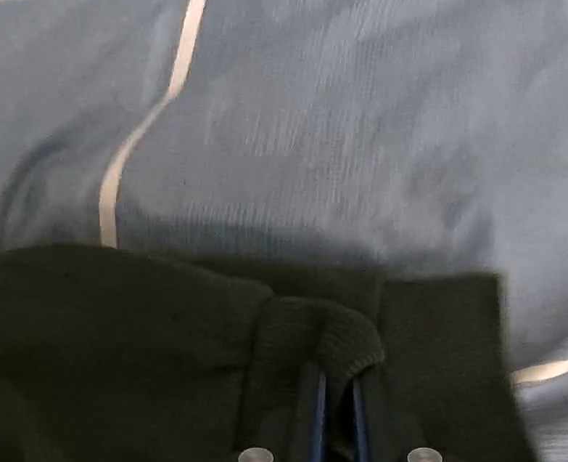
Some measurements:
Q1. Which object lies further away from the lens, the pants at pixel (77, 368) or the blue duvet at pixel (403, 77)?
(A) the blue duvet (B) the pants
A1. (A)

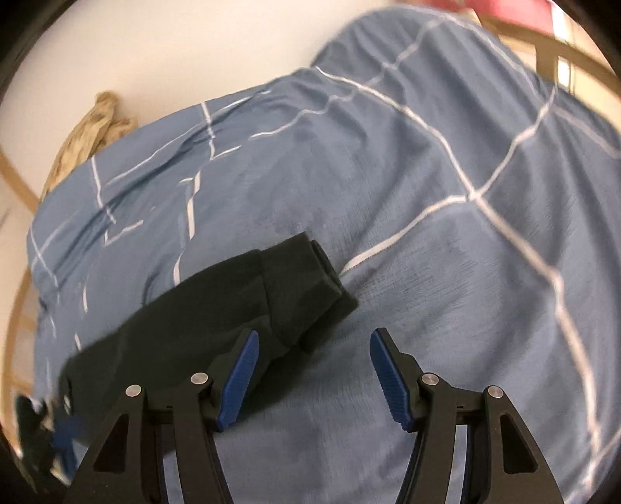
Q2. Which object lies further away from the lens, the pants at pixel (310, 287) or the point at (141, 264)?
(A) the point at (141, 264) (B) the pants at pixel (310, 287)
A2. (A)

